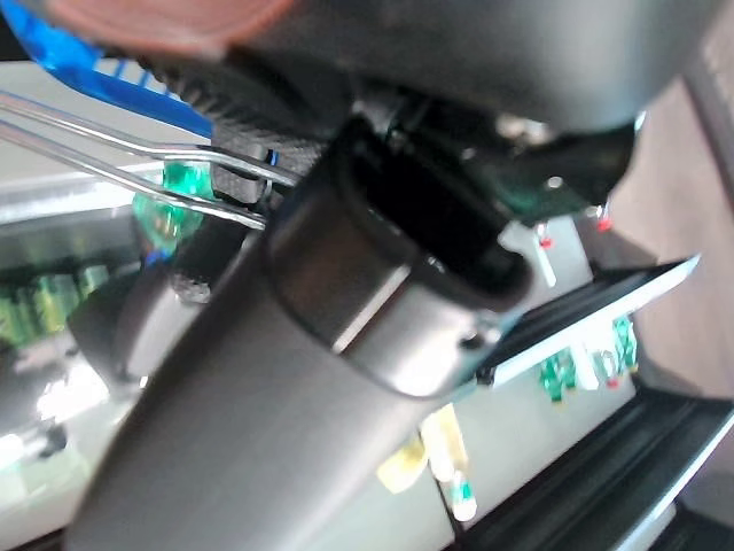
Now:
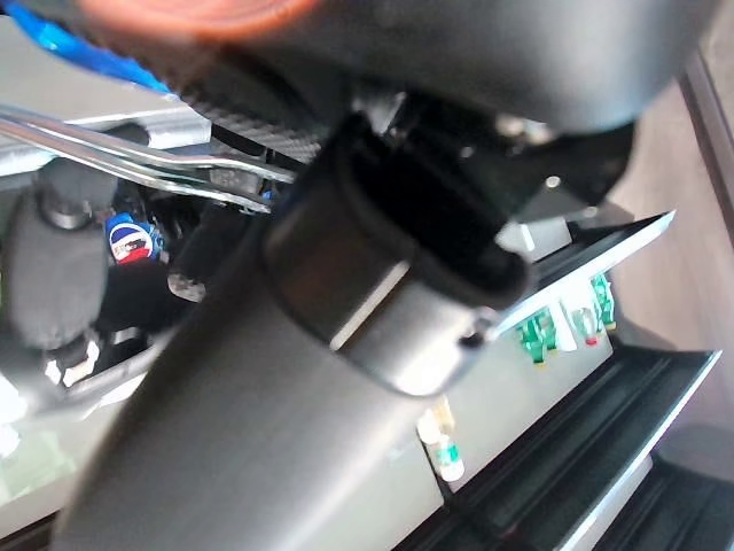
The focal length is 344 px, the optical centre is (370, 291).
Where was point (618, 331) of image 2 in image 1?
[641, 373]
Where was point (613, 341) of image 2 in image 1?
[635, 383]
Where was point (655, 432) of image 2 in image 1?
[680, 477]
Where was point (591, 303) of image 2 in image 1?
[612, 345]
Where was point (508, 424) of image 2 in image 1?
[525, 462]
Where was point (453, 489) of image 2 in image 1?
[465, 527]
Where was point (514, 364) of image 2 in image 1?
[531, 402]
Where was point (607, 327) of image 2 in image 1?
[629, 369]
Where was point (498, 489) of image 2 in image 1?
[512, 530]
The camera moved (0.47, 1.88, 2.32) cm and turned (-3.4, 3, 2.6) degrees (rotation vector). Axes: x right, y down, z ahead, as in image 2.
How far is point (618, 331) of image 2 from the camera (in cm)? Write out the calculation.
In image 1: (641, 373)
Lens distortion: small
Corrected for the turn = (641, 373) rotated by (3.4, -3, -2.6) degrees = (613, 338)
Shift in y = 338 - 331 = 7 px, too small to triangulate
Estimated depth ≈ 109.5 cm
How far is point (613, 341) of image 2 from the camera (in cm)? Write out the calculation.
In image 1: (635, 383)
Lens distortion: small
Corrected for the turn = (635, 383) rotated by (3.4, -3, -2.6) degrees = (608, 347)
Shift in y = 347 - 341 = 6 px, too small to triangulate
Estimated depth ≈ 112.1 cm
